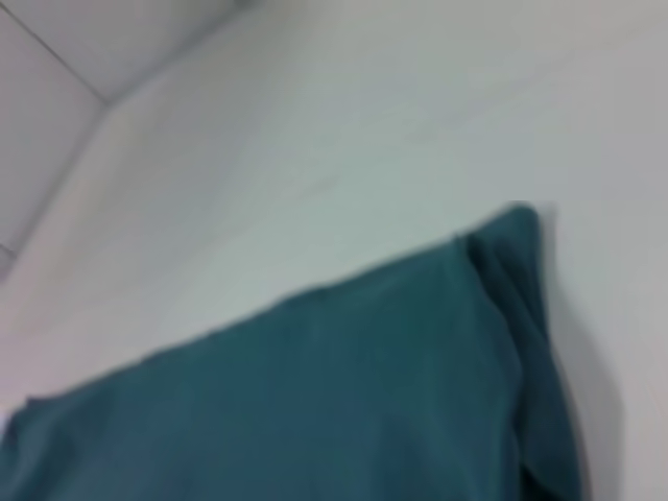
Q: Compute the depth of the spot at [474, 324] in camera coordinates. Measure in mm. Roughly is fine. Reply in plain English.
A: 322 millimetres, roughly.
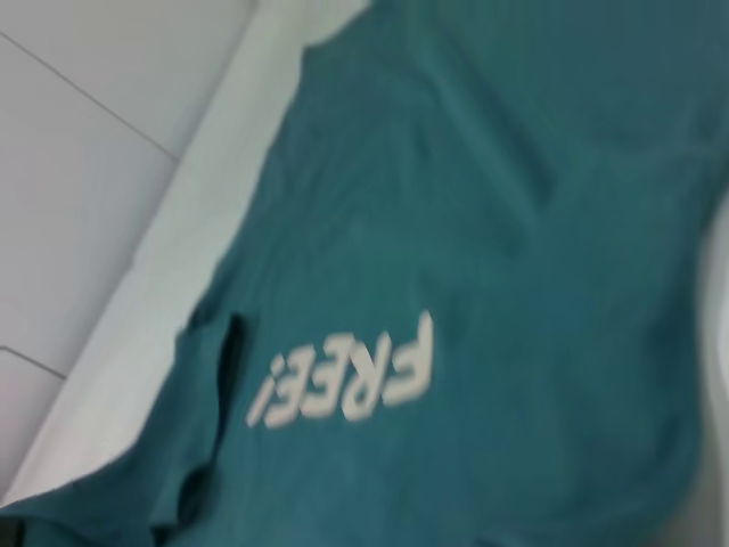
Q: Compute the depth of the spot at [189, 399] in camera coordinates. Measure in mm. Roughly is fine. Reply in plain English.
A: 554 millimetres, roughly.
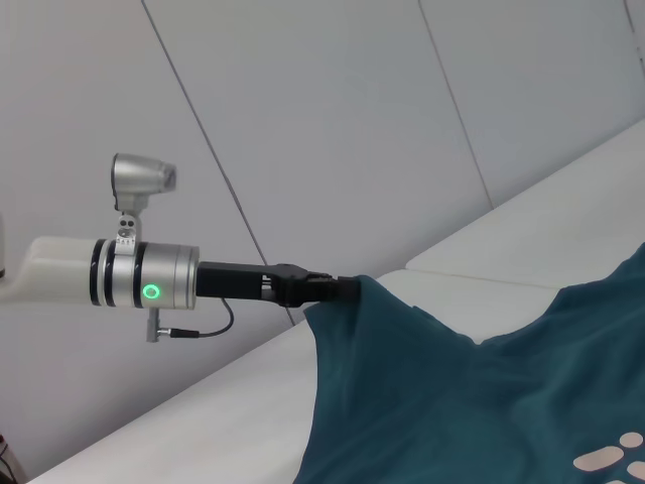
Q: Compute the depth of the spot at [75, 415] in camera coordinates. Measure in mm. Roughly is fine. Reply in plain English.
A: 804 millimetres, roughly.
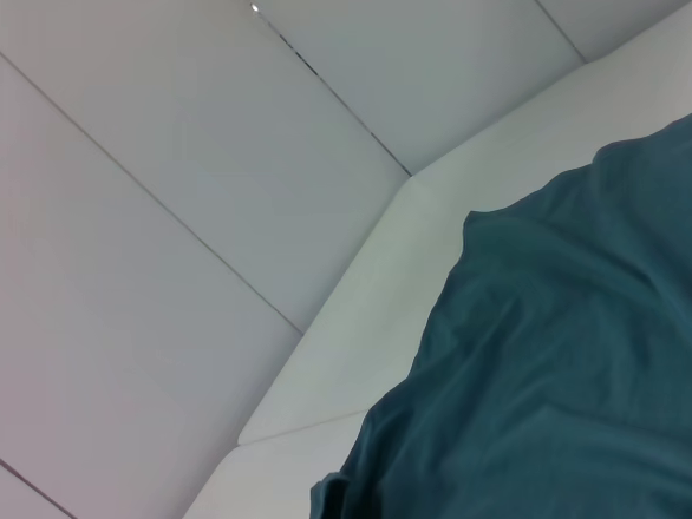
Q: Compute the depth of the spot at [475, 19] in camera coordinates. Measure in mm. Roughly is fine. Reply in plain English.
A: 1007 millimetres, roughly.
